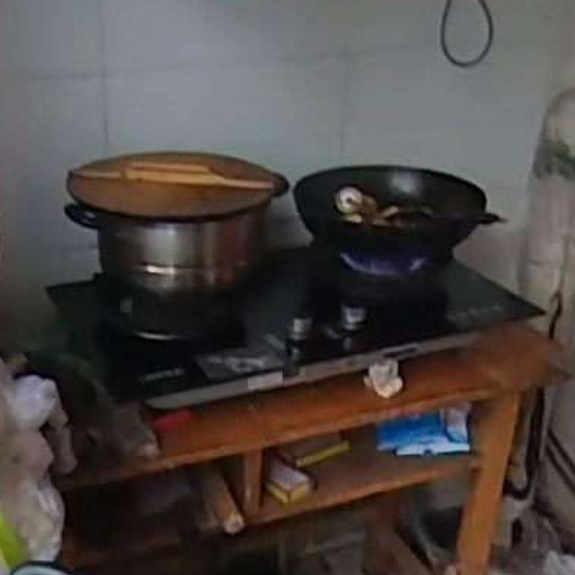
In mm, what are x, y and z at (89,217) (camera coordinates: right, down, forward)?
(-289, -101, 1263)

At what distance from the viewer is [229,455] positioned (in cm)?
126.7

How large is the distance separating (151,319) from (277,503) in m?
0.350

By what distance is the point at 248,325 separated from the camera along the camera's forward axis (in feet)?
4.693

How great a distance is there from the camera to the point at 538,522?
1941mm

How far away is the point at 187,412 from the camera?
4.224ft

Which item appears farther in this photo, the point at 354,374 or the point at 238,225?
the point at 354,374

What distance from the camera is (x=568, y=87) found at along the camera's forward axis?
62.45 inches

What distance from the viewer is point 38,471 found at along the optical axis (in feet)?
2.876

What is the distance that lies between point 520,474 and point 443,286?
61.9 cm

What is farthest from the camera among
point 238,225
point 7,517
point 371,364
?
point 371,364

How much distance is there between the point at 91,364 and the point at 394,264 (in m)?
0.531

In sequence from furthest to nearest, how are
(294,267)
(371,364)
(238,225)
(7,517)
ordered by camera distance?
(294,267) > (371,364) > (238,225) > (7,517)

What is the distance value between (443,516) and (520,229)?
70.9cm

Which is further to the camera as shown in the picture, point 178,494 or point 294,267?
point 294,267

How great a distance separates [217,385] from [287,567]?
0.826 m

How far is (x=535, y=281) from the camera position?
1857 mm

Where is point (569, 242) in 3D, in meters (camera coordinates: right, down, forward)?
(0.516, -0.081, 1.699)

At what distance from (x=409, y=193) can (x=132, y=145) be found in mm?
538

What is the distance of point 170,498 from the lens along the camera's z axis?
1.361 metres

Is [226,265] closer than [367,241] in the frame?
Yes

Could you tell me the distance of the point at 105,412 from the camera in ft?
3.934

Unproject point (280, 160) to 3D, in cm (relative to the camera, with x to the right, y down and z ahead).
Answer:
(-1.7, -25.1, 176.2)
